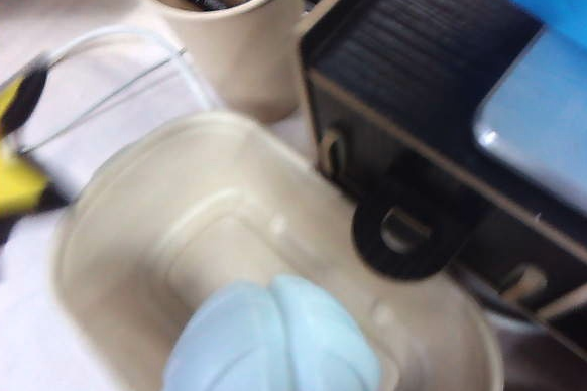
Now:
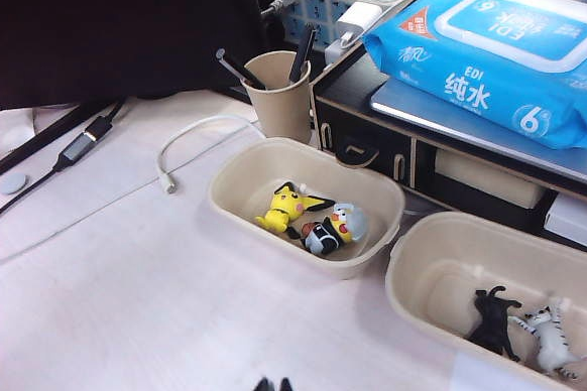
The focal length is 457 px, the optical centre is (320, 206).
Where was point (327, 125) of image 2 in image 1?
[337, 137]
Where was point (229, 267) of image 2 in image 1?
out of view
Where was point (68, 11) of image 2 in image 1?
out of view
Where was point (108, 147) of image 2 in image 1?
out of view
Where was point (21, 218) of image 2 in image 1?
out of view
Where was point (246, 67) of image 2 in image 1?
out of view
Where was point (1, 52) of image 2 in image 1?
out of view
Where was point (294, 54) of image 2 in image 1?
out of view
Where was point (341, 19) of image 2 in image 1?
out of view
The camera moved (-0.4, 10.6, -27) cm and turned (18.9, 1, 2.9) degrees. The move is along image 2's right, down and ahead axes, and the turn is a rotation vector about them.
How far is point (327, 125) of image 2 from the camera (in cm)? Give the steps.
Same point in image 1: (337, 137)
Lens distortion: small
With the camera's turn undone = (337, 137) rotated by (-18.9, -1, -2.9) degrees = (329, 289)
Disparity in y = 289 - 125 = 164 px
Pixels from centre = 289 - 206 = 83 px
Depth = (focal length * move down - pixels from centre * move ahead) / disparity = (457 * 10.6 - 83 * (-27)) / 164 = (4844.2 - (-2241)) / 164 = 7085.2 / 164 = 43.2 cm
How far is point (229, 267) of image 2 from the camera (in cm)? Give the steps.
Same point in image 1: out of view, so can't triangulate
Depth by eye ≈ 43.9 cm
